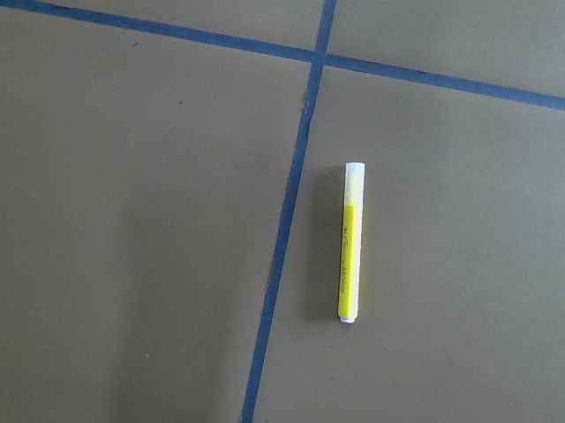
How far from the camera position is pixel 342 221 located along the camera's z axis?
1.154ft

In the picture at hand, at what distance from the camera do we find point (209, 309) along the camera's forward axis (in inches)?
13.90

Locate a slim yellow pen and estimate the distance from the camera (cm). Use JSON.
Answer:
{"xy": [350, 243], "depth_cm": 34.2}

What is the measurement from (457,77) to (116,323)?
0.364m

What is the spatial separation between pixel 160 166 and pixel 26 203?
123 millimetres

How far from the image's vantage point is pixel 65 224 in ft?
1.170

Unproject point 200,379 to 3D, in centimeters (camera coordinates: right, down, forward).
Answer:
(-7.1, 14.6, 35.2)

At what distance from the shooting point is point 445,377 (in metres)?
0.348

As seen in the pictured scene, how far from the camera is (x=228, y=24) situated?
0.357m

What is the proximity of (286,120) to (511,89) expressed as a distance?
196mm

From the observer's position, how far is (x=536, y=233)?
0.349 metres

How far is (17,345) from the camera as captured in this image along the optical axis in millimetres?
356

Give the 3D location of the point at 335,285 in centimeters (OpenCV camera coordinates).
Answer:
(4.5, 6.5, 35.1)

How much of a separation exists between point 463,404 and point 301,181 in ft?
0.774

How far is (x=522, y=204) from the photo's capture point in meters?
0.349
